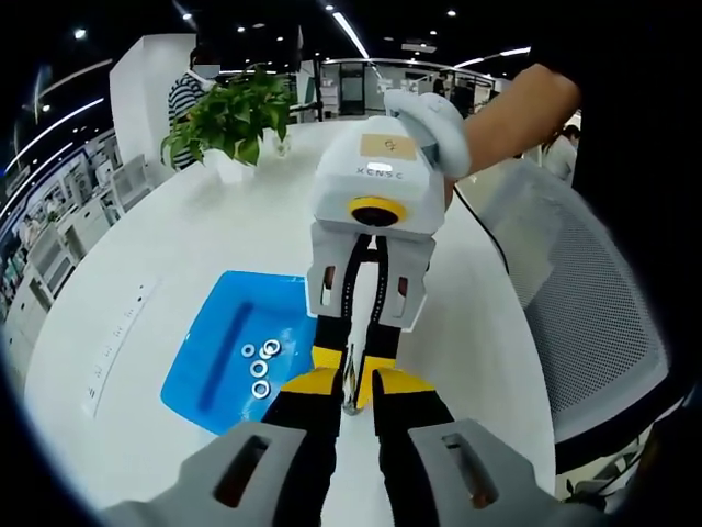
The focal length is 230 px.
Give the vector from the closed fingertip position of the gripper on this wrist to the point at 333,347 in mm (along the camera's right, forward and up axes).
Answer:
(-18, 31, 3)

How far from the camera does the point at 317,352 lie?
0.147 metres

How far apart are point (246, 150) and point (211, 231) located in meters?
0.229

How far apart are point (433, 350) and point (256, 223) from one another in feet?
1.232

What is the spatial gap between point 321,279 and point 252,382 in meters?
0.140

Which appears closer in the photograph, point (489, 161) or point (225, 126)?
point (489, 161)

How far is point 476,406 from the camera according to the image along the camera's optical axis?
171mm

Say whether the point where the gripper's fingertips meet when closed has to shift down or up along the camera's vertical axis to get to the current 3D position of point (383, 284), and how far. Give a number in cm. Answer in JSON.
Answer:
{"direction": "up", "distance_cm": 4.5}

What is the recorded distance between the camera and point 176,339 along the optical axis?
0.726ft

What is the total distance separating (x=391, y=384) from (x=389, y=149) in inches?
3.96

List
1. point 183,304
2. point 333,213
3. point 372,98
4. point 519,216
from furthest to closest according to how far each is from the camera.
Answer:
point 372,98 → point 519,216 → point 183,304 → point 333,213

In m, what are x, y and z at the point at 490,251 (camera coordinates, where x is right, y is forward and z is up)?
(0.227, 0.343, 0.021)

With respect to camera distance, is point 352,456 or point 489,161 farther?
point 489,161

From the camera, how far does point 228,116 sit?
0.407m

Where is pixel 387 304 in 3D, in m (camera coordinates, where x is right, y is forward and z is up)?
(0.021, 0.148, -0.026)

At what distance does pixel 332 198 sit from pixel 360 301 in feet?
0.623

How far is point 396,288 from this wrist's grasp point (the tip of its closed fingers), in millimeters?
60

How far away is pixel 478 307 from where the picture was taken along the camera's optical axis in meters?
0.261

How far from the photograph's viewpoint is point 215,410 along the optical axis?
16.4 cm

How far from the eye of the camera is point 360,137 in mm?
95

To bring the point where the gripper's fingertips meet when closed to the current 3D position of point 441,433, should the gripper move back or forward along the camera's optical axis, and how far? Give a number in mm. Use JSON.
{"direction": "back", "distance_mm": 64}

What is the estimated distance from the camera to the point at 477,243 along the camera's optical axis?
0.360 metres

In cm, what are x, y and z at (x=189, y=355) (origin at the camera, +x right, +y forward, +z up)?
(-16.1, 16.9, -8.8)

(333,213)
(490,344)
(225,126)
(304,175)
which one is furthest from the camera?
(304,175)

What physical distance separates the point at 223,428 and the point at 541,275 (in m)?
0.441

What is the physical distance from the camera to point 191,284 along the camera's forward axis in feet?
0.965

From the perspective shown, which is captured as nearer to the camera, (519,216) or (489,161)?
(489,161)
